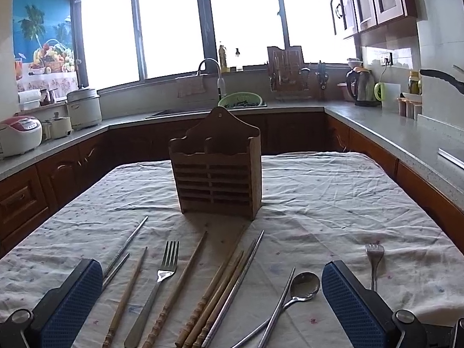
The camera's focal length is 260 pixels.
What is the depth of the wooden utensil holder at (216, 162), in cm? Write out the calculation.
Real span ≈ 18.8 cm
Edges: (214, 108), (216, 213)
Span in the image = √((216 − 214)² + (213 − 108)²) = 105 px
Distance = focal length × real span / span in the image = 260 × 18.8 / 105 = 46.6 cm
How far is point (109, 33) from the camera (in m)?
2.16
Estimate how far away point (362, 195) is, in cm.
45.5
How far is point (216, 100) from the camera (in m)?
2.02
